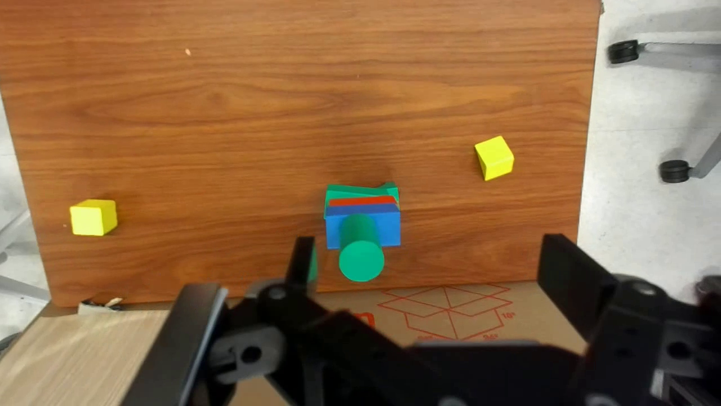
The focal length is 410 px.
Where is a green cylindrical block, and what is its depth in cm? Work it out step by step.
Location: (361, 260)
Opposite edges: (340, 247), (381, 247)
Size in the image = 381 − 340 = 41 px
Physical size ≈ 2.7 cm
Distance from the camera = focal length × physical size ÷ size in the image = 410 × 2.7 ÷ 41 = 27.0 cm
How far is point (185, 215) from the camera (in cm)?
43.9
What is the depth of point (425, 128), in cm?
42.3
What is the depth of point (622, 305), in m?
0.111
